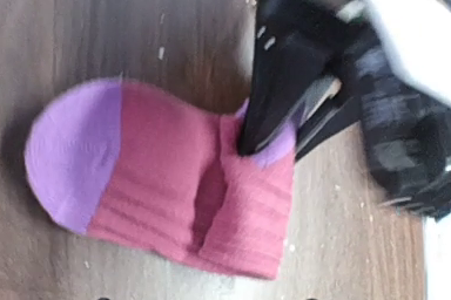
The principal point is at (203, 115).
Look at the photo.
Query: Locate the pink sock in 3D relative to the camera. Output x, y, z in meters, where the axes are x forward, y left, z up.
Result: (0.182, 0.032, -0.025)
